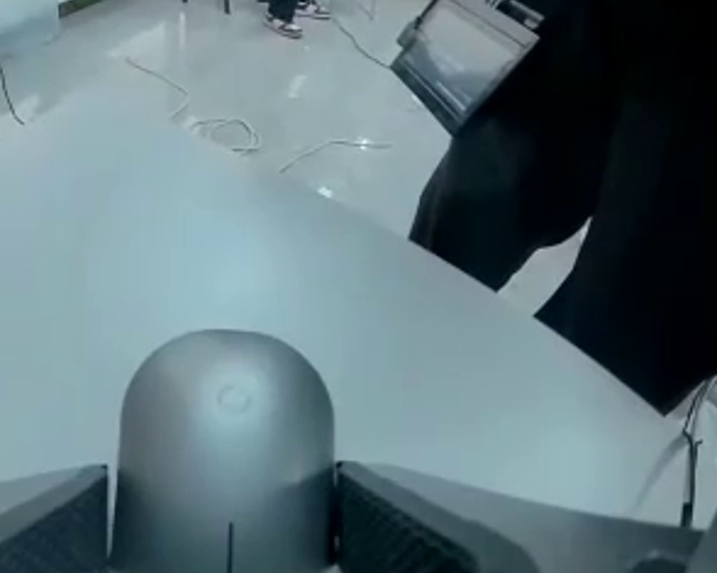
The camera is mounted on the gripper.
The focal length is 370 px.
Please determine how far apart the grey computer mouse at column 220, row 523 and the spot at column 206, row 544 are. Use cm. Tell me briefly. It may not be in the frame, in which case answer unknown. About 0.6 cm.
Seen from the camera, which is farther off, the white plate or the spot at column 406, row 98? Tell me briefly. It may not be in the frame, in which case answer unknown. unknown
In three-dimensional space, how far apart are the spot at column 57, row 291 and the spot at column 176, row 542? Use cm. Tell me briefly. Approximately 10.3 cm.
